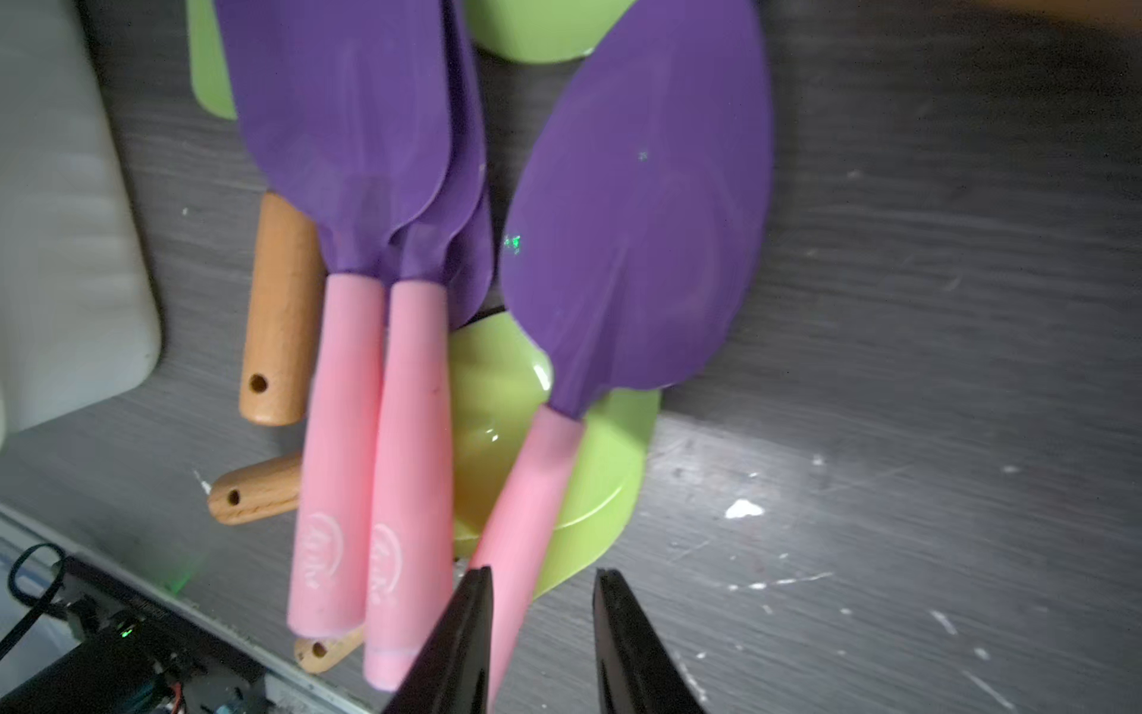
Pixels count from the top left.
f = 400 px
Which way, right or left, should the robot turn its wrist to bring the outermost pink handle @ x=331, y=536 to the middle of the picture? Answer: left
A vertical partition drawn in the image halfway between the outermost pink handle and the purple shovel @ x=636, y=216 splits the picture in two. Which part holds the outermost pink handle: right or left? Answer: left
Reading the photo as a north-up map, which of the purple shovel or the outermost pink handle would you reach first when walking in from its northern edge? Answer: the purple shovel
